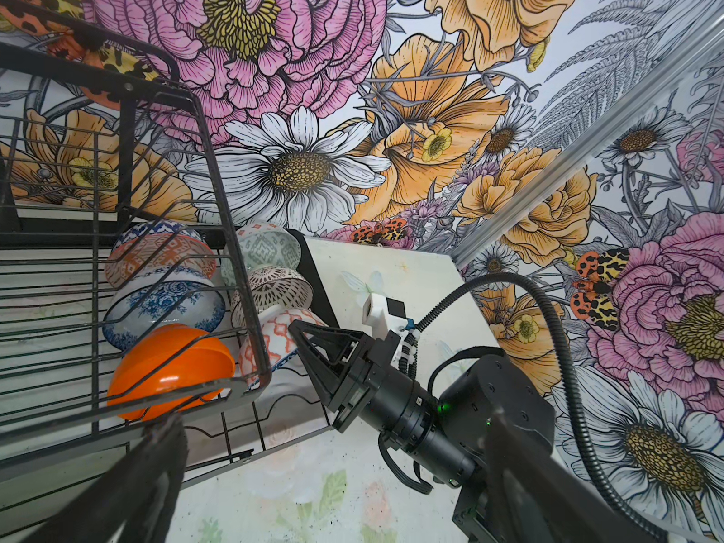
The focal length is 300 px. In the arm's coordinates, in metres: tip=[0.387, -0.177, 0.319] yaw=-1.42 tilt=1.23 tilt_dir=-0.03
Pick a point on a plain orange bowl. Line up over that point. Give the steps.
Plain orange bowl: at (169, 367)
Spot straight below the gripper: (193, 512)
Offset right in the picture ≈ -0.062 m
Offset up in the picture ≈ 0.093 m
Picture right, in the arm's axes = (cos(yaw), sin(yaw)) = (cos(-1.42), sin(-1.42)) = (0.150, -0.989)
Picture up, in the arm's axes = (-sin(yaw), cos(yaw)) = (0.989, 0.150)
Move = offset right × picture right + offset up × picture up = -0.062 × (0.150, -0.989) + 0.093 × (0.989, 0.150) = (0.083, 0.075) m
Goal = tip + move = (0.387, -0.177) + (0.083, 0.075) = (0.470, -0.102) m
Length of the move = √(0.083² + 0.075²) = 0.112 m
Lined up before moving (within 0.02 m)? 0.112 ≥ 0.02, so no
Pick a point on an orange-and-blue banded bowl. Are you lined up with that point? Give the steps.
Orange-and-blue banded bowl: at (159, 250)
Spot straight below the gripper: (193, 512)
Offset right in the picture ≈ -0.108 m
Offset up in the picture ≈ 0.197 m
Picture right, in the arm's axes = (cos(yaw), sin(yaw)) = (cos(-1.42), sin(-1.42)) = (0.150, -0.989)
Picture up, in the arm's axes = (-sin(yaw), cos(yaw)) = (0.989, 0.150)
Move = offset right × picture right + offset up × picture up = -0.108 × (0.150, -0.989) + 0.197 × (0.989, 0.150) = (0.179, 0.136) m
Goal = tip + move = (0.387, -0.177) + (0.179, 0.136) = (0.566, -0.041) m
Length of the move = √(0.179² + 0.136²) = 0.225 m
Lined up (within 0.02 m)? 0.225 ≥ 0.02, so no
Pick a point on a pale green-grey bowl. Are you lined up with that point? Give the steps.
Pale green-grey bowl: at (263, 244)
Spot straight below the gripper: (193, 512)
Offset right in the picture ≈ -0.001 m
Offset up in the picture ≈ 0.273 m
Picture right, in the arm's axes = (cos(yaw), sin(yaw)) = (cos(-1.42), sin(-1.42)) = (0.150, -0.989)
Picture up, in the arm's axes = (-sin(yaw), cos(yaw)) = (0.989, 0.150)
Move = offset right × picture right + offset up × picture up = -0.001 × (0.150, -0.989) + 0.273 × (0.989, 0.150) = (0.270, 0.042) m
Goal = tip + move = (0.387, -0.177) + (0.270, 0.042) = (0.657, -0.135) m
Length of the move = √(0.270² + 0.042²) = 0.273 m
Lined up (within 0.02 m)? 0.273 ≥ 0.02, so no
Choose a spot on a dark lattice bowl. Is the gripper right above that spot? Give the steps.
Dark lattice bowl: at (273, 287)
Spot straight below the gripper: (193, 512)
Offset right in the picture ≈ 0.020 m
Offset up in the picture ≈ 0.203 m
Picture right, in the arm's axes = (cos(yaw), sin(yaw)) = (cos(-1.42), sin(-1.42)) = (0.150, -0.989)
Picture up, in the arm's axes = (-sin(yaw), cos(yaw)) = (0.989, 0.150)
Move = offset right × picture right + offset up × picture up = 0.020 × (0.150, -0.989) + 0.203 × (0.989, 0.150) = (0.204, 0.011) m
Goal = tip + move = (0.387, -0.177) + (0.204, 0.011) = (0.591, -0.166) m
Length of the move = √(0.204² + 0.011²) = 0.204 m
Lined up (within 0.02 m)? 0.204 ≥ 0.02, so no
